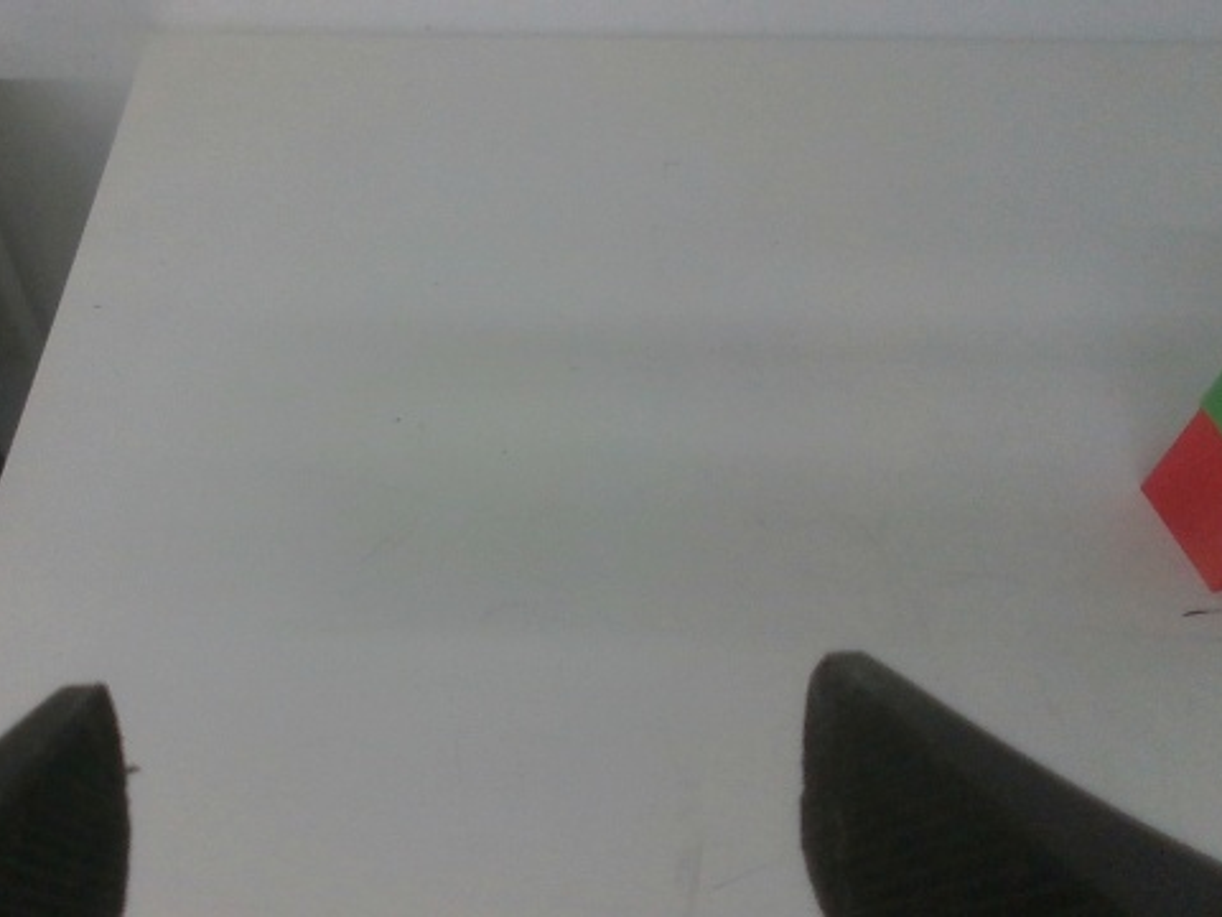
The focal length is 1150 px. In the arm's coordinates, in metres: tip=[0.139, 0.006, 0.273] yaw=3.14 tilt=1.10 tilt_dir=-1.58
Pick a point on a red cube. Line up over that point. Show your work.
Red cube: pixel (1207, 497)
Where the gripper would land: below the image
Error right in the image ≈ 0.269 m
Error up in the image ≈ 0.196 m
Image right, in the arm's axes = (cos(yaw), sin(yaw)) = (cos(3.14), sin(3.14)) = (-1.000, 0.002)
Image up, in the arm's axes = (-sin(yaw), cos(yaw)) = (-0.002, -1.000)
Move = error right * image right + error up * image up = 0.269 * (-1.000, 0.002) + 0.196 * (-0.002, -1.000) = (-0.269, -0.195) m
Goal = tip + move = (0.139, 0.006) + (-0.269, -0.195) = (-0.130, -0.189) m
Distance to move = sqrt((-0.269)^2 + (-0.195)^2) = 0.332 m
Lined up before moving (within 0.02 m)? 0.332 >= 0.02, so no
